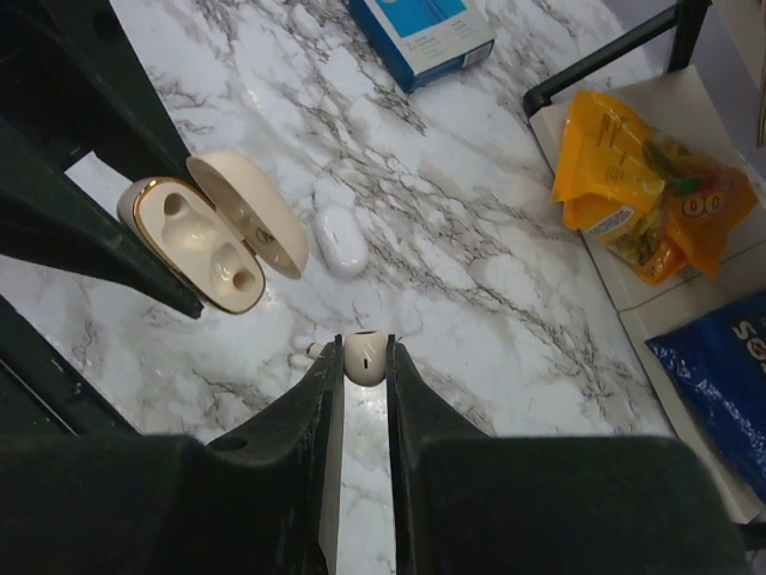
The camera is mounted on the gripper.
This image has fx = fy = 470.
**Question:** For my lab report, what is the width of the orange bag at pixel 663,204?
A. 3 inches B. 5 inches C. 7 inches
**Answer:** B

